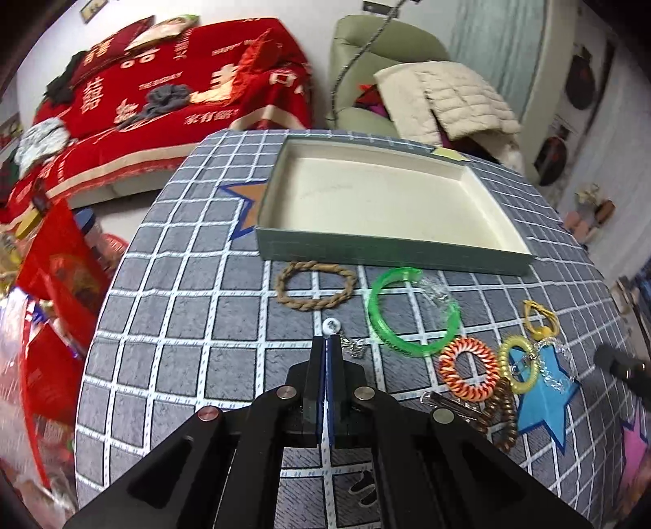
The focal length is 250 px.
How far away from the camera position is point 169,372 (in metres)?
0.14

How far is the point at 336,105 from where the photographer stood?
866 millimetres

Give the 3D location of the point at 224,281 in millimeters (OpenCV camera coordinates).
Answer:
(-86, 2, 195)

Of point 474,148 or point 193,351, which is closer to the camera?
point 193,351

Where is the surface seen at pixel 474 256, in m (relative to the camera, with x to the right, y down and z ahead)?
(0.139, -0.021, 0.210)

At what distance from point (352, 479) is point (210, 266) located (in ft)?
0.64

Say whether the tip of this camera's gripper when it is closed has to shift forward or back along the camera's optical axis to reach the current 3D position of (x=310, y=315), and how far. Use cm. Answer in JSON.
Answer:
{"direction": "forward", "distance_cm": 5.4}

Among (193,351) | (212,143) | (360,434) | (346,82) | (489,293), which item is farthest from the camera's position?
(346,82)

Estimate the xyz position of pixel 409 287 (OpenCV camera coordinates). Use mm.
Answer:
(70, 8, 210)

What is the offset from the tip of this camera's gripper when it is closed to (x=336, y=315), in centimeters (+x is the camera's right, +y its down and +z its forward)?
(0.6, -0.7, 5.6)

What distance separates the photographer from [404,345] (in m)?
0.17

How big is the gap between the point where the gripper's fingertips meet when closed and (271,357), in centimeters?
5.2

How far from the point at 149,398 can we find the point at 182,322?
0.07 meters

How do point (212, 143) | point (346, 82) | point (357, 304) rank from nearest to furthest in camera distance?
point (357, 304), point (212, 143), point (346, 82)

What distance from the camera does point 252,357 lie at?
0.16 metres

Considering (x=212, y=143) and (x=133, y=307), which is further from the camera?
(x=212, y=143)

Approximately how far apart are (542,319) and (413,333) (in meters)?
0.17

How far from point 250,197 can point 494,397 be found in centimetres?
31.0

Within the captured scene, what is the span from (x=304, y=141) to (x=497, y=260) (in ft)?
0.96

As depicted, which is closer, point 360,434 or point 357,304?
point 360,434

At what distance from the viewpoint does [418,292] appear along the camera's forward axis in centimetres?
20.7

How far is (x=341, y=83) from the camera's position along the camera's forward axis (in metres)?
0.89

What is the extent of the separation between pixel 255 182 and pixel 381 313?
224 mm

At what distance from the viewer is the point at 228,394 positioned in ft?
0.46

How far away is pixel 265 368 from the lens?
0.510 feet

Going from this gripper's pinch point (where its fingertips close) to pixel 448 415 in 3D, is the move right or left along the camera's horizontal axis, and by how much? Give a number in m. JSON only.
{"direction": "right", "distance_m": 0.034}

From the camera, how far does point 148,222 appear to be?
22.6 centimetres
